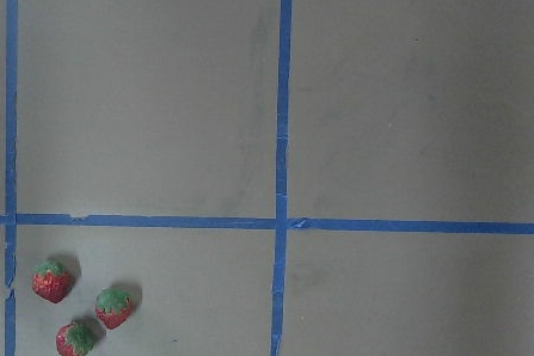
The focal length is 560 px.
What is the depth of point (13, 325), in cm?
50.6
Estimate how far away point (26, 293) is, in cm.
50.4
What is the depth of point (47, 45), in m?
0.489
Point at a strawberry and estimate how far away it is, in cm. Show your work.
Position in the image: (53, 280)
Endpoints: (37, 267), (66, 296)
Size in the image = √((66 - 37)² + (296 - 267)²) = 41 px
Real size ≈ 3.6 cm
Distance = focal length · real size / size in the image = 560 · 3.6 / 41 = 49.2 cm
